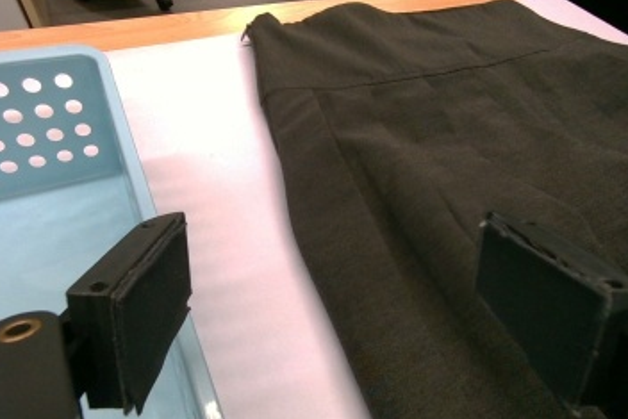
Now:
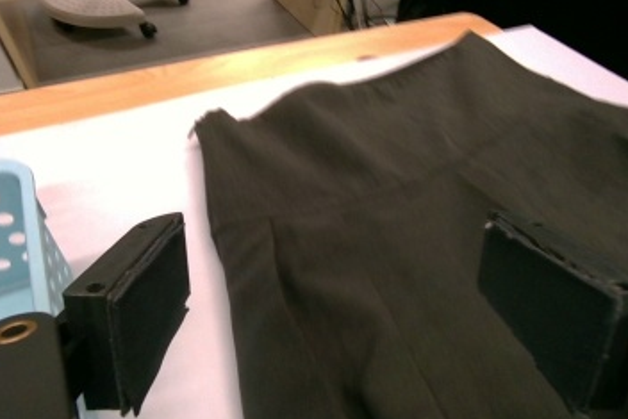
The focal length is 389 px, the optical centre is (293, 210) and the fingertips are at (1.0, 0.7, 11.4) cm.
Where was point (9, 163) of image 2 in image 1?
[88, 48]
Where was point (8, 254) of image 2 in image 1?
[73, 145]
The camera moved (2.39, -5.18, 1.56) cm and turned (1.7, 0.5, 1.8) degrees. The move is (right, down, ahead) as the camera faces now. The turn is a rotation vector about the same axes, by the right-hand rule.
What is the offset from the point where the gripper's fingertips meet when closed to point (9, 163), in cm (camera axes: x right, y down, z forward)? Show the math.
Match in image 1: (88, 48)
Lens distortion: small
Without the rotation = (88, 48) rotated by (-1.7, -0.5, -1.8) degrees = (81, 67)
Parallax in y = 67 - 163 = -96 px
Pixels from centre = 67 - 210 = -143 px
Depth = (focal length * move down - pixels from centre * move ahead) / parallax = (389 * (-5.18) - (-143) * 1.56) / (-96) = (-2015.02 - (-223.08)) / (-96) = -1791.94 / (-96) = 18.7 cm
Right of the camera ≈ -13.8 cm
Down from the camera ≈ -2.3 cm
Offset = (right, down, depth) - fingertips = (-13.8, -2.3, 18.7) - (1.0, 0.7, 11.4) = (-14.8, -3.0, 7.3) cm
Between the fingers? no
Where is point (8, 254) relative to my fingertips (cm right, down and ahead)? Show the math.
Match in image 1: (73, 145)
Lens distortion: small
Without the rotation = (73, 145) rotated by (-1.7, -0.5, -1.8) degrees = (68, 163)
Parallax in y = 163 - 254 = -91 px
Pixels from centre = 163 - 210 = -47 px
Depth = (focal length * move down - pixels from centre * move ahead) / parallax = (389 * (-5.18) - (-47) * 1.56) / (-91) = (-2015.02 - (-73.32)) / (-91) = -1941.7 / (-91) = 21.3 cm
Right of the camera ≈ -15.8 cm
Down from the camera ≈ 2.4 cm
Offset = (right, down, depth) - fingertips = (-15.8, 2.4, 21.3) - (1.0, 0.7, 11.4) = (-16.8, 1.7, 9.9) cm
Between the fingers? no
